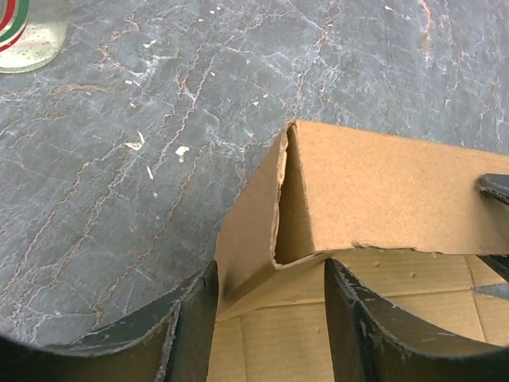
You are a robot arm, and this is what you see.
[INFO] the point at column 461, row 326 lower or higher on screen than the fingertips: Lower
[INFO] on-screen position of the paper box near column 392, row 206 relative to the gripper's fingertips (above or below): Above
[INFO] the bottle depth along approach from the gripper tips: 88 mm
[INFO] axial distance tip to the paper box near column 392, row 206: 6 mm
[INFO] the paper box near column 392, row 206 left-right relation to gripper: Right
